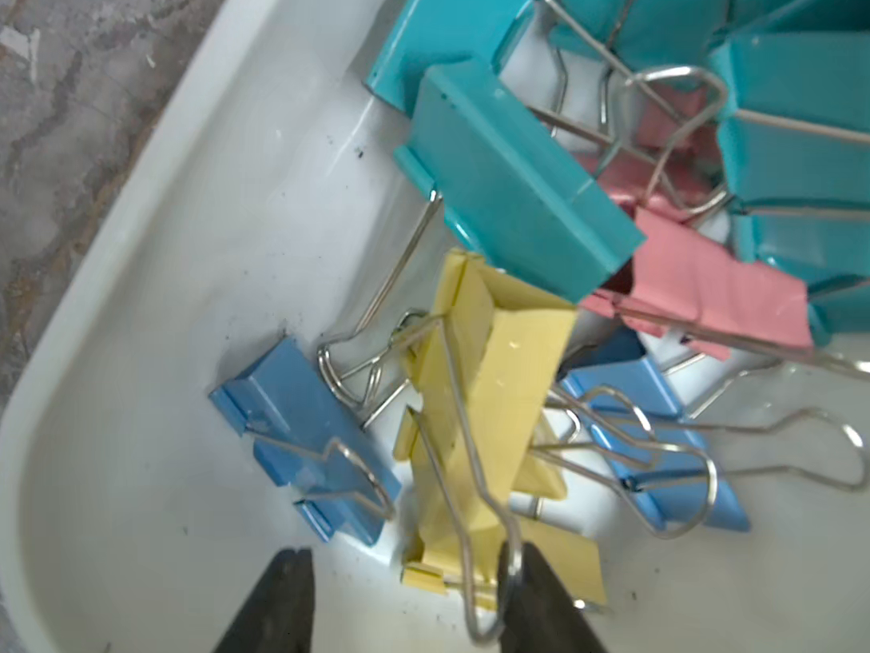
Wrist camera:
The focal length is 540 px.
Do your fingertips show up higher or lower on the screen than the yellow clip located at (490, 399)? lower
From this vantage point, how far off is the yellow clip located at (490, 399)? about 10.6 cm
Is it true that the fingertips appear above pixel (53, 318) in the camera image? no
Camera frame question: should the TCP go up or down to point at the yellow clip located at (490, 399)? up
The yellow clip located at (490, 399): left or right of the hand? right
